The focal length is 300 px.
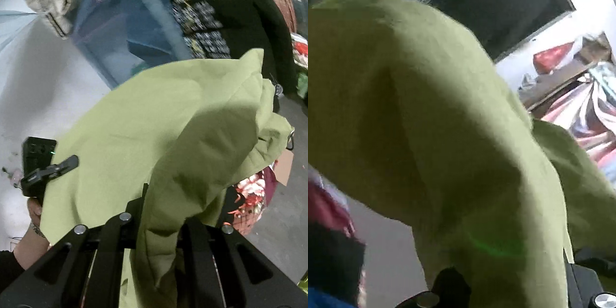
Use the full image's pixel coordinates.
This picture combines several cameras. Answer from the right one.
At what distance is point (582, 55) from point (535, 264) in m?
3.981

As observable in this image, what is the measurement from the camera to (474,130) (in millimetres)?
101

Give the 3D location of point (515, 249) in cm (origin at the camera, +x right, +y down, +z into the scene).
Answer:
(1.5, 2.8, 8.5)

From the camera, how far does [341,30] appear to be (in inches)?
4.36

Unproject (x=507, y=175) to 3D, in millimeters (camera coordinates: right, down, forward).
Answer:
(15, 7, 98)

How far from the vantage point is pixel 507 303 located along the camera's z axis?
0.076 meters

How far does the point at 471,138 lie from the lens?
0.101 meters

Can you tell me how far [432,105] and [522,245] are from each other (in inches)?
2.12

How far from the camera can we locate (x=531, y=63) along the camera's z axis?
3892 millimetres

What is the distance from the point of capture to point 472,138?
101 mm

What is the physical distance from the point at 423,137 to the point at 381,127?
0.76 inches

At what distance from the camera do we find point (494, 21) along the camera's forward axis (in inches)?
19.81

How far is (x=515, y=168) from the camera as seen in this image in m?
0.098

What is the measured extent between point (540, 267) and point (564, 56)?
3.979 meters
